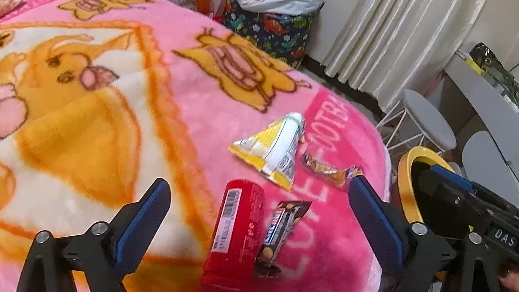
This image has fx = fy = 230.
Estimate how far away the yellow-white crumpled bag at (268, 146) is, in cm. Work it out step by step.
Real size ≈ 5.9 cm
Edges: (239, 140), (296, 152)
Apparent size = sqrt((296 - 239)^2 + (152 - 140)^2) = 58 px
Distance = focal length * real size / apparent size = 230 * 5.9 / 58 = 23.4 cm
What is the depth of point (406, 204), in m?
0.243
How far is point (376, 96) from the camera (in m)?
1.402
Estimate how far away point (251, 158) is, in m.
0.221
